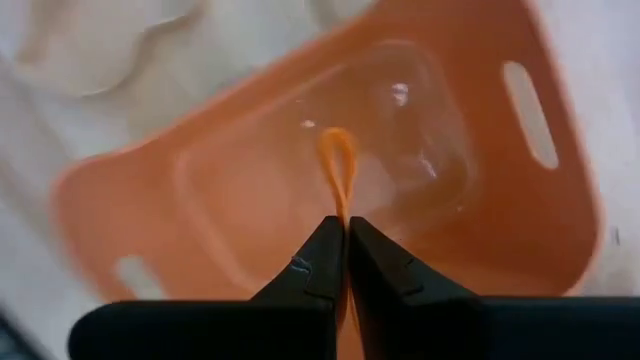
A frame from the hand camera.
What's the depth of the spot at (34, 261) in this frame? A rough figure will do.
Approximately 0.24 meters.
Estimate the camera's range to the spot at (368, 110). A rough figure will do.
0.19 meters from the camera.
So how far is the spot at (34, 261) from the spot at (517, 92)? A rough figure will do.
~0.35 meters
What is the distance between the camera and the spot at (517, 92)? A rough figure will do.
0.18 meters from the camera.
How much distance separates the camera from the spot at (408, 71)? A rough figure will do.
About 0.18 meters.
need distance the spot at (316, 125) to the spot at (368, 110)
A rough figure will do.
Close to 0.03 meters.
